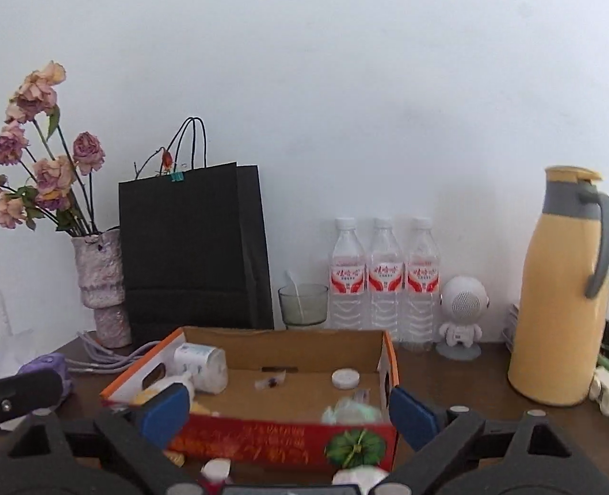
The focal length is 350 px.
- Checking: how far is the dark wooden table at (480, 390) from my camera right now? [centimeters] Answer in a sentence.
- The picture puts the dark wooden table at (480, 390) at a depth of 42.3cm.
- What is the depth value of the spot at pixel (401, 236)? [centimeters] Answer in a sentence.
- The spot at pixel (401, 236) has a depth from the camera of 57.0cm.
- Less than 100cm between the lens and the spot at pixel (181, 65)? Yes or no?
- yes
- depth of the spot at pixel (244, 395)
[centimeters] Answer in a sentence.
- The spot at pixel (244, 395) has a depth from the camera of 45.3cm.
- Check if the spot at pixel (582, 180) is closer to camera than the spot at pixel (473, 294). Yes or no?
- yes
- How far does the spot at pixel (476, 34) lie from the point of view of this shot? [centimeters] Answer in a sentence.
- Along the camera's viewing axis, the spot at pixel (476, 34) is 50.2cm out.
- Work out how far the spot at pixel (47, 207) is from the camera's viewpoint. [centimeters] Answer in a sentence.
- Measured from the camera, the spot at pixel (47, 207) is 50.4cm away.
